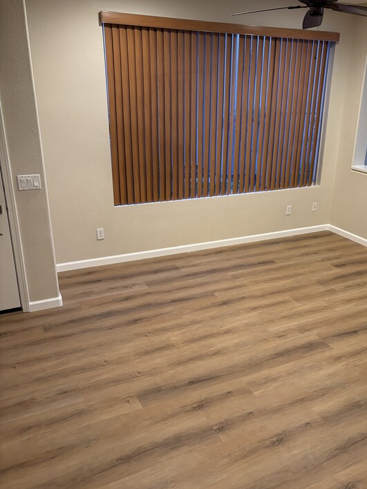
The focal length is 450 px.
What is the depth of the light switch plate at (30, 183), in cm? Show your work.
Edges: (17, 183), (41, 181)
Actual size ≈ 17.5 cm
Apparent size = √((41 - 17)² + (183 - 181)²) = 24 px
Distance = focal length × actual size / apparent size = 450 × 17.5 / 24 = 328.1 cm
